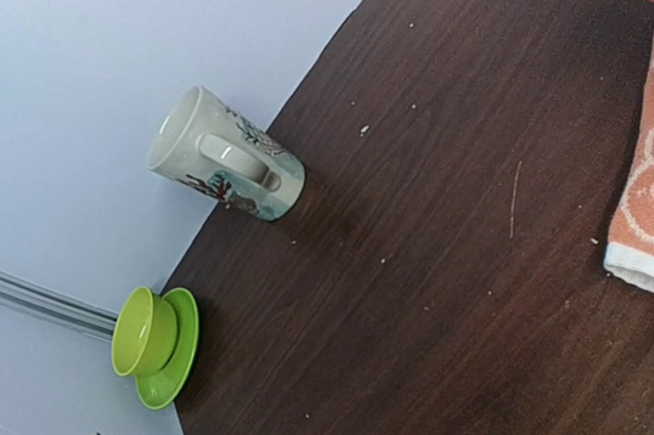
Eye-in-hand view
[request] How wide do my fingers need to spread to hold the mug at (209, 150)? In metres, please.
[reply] Something like 0.077 metres.
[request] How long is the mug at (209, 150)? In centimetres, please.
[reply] Approximately 15.5 centimetres.
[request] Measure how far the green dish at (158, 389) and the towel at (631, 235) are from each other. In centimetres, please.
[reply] That's roughly 46.7 centimetres.
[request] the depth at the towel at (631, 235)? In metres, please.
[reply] Roughly 0.151 metres.
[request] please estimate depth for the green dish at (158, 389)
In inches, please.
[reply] The camera is 17.8 inches from the green dish at (158, 389).
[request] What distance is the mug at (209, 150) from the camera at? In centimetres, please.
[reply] 31.1 centimetres from the camera.
